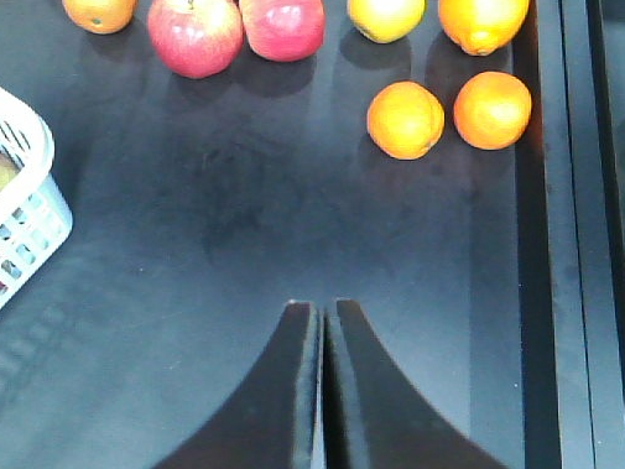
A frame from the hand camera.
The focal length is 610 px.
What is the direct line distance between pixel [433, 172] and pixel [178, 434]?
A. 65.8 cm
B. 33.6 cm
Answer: B
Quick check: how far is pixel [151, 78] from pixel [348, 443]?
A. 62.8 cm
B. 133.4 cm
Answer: A
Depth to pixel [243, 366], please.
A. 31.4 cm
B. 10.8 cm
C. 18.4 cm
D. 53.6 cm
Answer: D
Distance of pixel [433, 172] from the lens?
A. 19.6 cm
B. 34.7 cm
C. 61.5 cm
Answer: C
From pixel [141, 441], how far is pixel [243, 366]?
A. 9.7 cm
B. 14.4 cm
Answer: A
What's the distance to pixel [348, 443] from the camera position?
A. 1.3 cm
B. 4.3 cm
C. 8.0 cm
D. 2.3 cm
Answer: C
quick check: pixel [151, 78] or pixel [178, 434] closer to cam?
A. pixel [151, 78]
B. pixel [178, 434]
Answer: B
